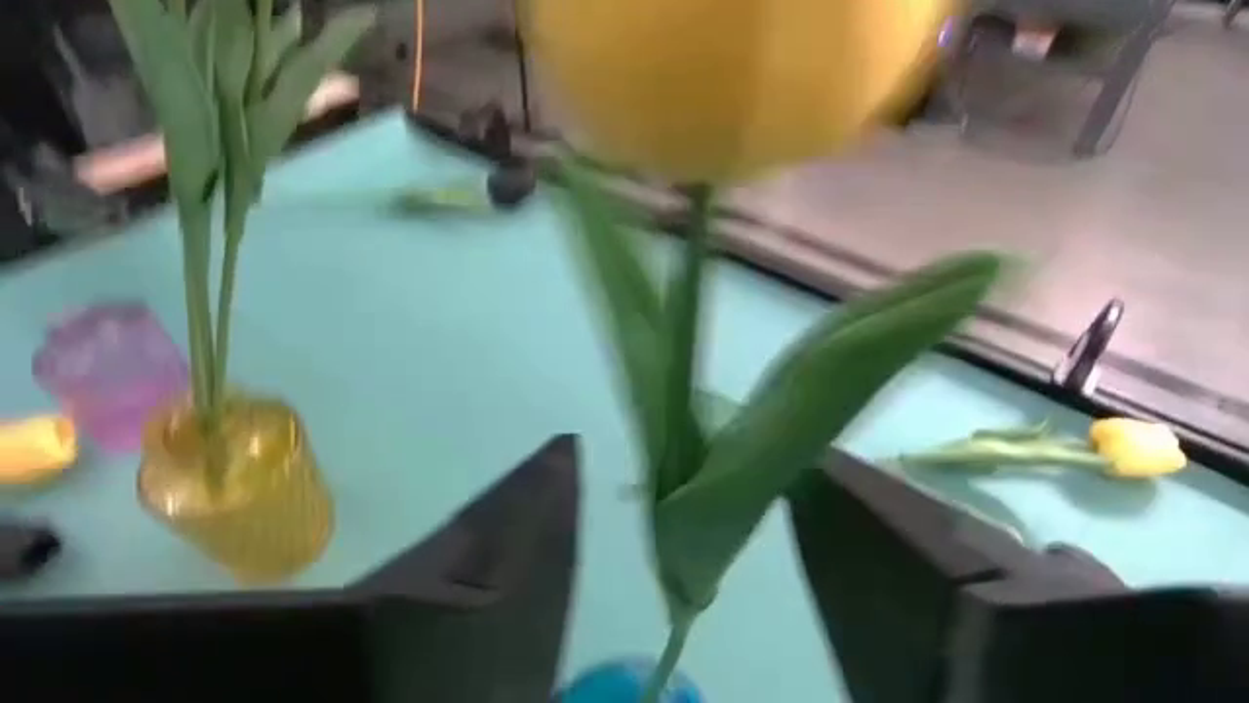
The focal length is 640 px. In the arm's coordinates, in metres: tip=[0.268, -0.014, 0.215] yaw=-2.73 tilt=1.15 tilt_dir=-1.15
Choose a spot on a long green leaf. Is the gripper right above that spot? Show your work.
Long green leaf: at (844, 362)
Spot straight below the gripper: (697, 458)
Gap right in the image ~ 0.016 m
Gap up in the image ~ -0.007 m (measured parallel to the ground, though from here the point appears above the landing spot)
Image right, in the arm's axes = (cos(yaw), sin(yaw)) = (cos(-2.73), sin(-2.73)) = (-0.916, -0.400)
Image up, in the arm's axes = (-sin(yaw), cos(yaw)) = (0.400, -0.916)
Move = gap right * image right + gap up * image up = 0.016 * (-0.916, -0.400) + (-0.007) * (0.400, -0.916) = (-0.017, 0.000) m
Goal = tip + move = (0.268, -0.014) + (-0.017, 0.000) = (0.251, -0.014) m
Length of the move = sqrt((-0.017)**2 + 0.000**2) = 0.017 m
Lined up (within 0.02 m)? 0.017 < 0.02, so yes
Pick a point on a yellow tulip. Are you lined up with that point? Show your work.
Yellow tulip: at (1134, 442)
Spot straight below the gripper: (697, 458)
Gap right in the image ~ 0.281 m
Gap up in the image ~ 0.161 m
Image right, in the arm's axes = (cos(yaw), sin(yaw)) = (cos(-2.73), sin(-2.73)) = (-0.916, -0.400)
Image up, in the arm's axes = (-sin(yaw), cos(yaw)) = (0.400, -0.916)
Move = gap right * image right + gap up * image up = 0.281 * (-0.916, -0.400) + 0.161 * (0.400, -0.916) = (-0.193, -0.260) m
Goal = tip + move = (0.268, -0.014) + (-0.193, -0.260) = (0.075, -0.274) m
Length of the move = sqrt((-0.193)**2 + (-0.260)**2) = 0.324 m
Lined up (within 0.02 m)? 0.324 >= 0.02, so no
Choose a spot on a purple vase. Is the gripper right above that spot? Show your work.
Purple vase: at (110, 362)
Spot straight below the gripper: (697, 458)
Gap right in the image ~ -0.322 m
Gap up in the image ~ 0.191 m
Image right, in the arm's axes = (cos(yaw), sin(yaw)) = (cos(-2.73), sin(-2.73)) = (-0.916, -0.400)
Image up, in the arm's axes = (-sin(yaw), cos(yaw)) = (0.400, -0.916)
Move = gap right * image right + gap up * image up = -0.322 * (-0.916, -0.400) + 0.191 * (0.400, -0.916) = (0.371, -0.046) m
Goal = tip + move = (0.268, -0.014) + (0.371, -0.046) = (0.639, -0.060) m
Length of the move = sqrt(0.371**2 + (-0.046)**2) = 0.374 m
Lined up (within 0.02 m)? 0.374 >= 0.02, so no
